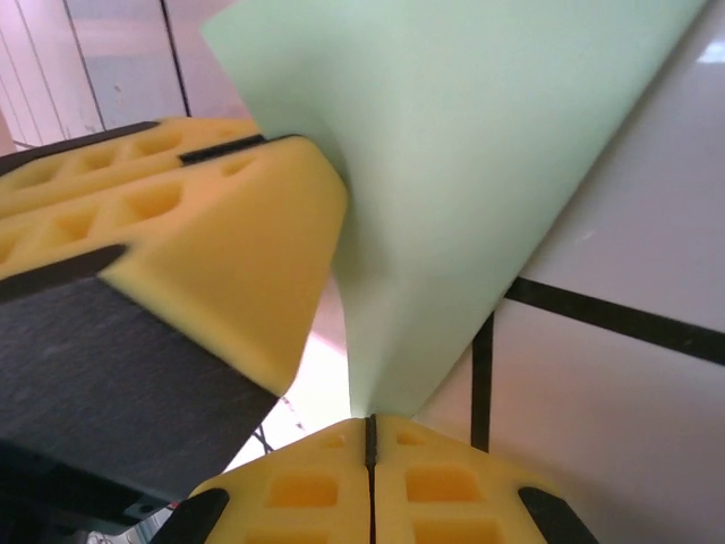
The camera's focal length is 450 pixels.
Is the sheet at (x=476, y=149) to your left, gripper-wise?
no

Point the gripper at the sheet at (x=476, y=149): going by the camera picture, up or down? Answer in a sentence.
Aiming the end effector at the sheet at (x=476, y=149) requires, in the camera image, a move up.

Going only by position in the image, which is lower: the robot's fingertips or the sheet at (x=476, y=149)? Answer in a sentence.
In the image, the robot's fingertips appear lower than the sheet at (x=476, y=149).

